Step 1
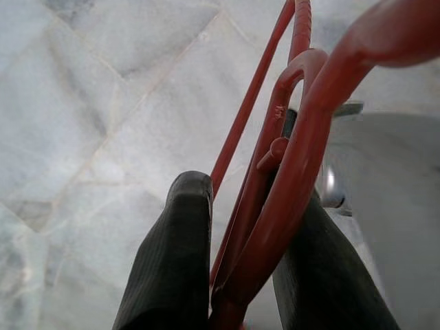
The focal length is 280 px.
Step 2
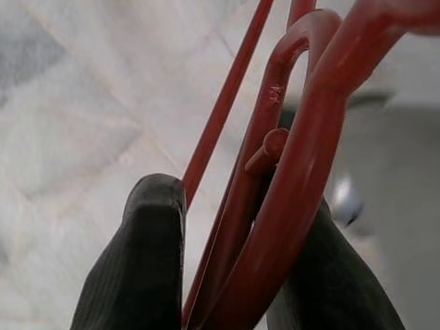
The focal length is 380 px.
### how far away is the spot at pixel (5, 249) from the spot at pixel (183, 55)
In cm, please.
48.6 cm

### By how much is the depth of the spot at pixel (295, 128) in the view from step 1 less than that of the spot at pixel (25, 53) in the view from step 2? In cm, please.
52.8 cm

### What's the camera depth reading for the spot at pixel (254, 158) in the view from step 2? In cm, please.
8.3 cm

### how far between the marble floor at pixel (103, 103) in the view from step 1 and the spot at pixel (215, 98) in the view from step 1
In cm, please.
25.2 cm

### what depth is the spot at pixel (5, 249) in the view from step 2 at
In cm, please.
67.6 cm

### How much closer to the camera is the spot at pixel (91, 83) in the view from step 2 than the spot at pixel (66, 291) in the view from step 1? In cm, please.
14.8 cm

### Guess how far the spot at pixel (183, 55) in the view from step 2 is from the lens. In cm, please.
59.7 cm

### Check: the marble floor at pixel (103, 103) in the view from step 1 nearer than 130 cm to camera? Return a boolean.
true

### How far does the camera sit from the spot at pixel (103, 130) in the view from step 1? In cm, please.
63.2 cm

